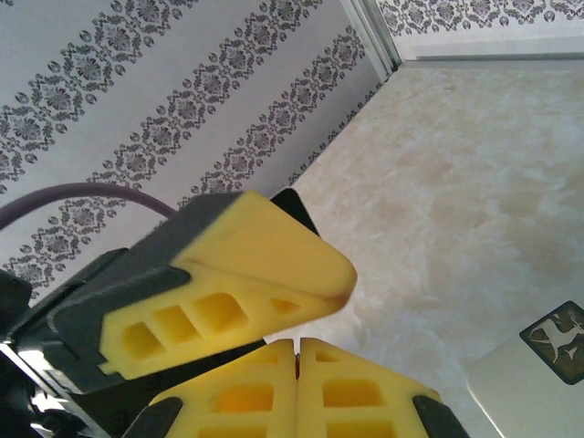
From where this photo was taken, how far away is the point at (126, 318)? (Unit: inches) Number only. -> 3.2
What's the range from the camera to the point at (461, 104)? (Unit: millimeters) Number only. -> 519
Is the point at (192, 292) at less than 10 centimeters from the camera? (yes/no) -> Yes.
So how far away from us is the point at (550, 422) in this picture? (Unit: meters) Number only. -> 0.199
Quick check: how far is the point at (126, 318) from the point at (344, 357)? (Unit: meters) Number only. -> 0.050
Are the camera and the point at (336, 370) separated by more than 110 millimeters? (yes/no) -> No.
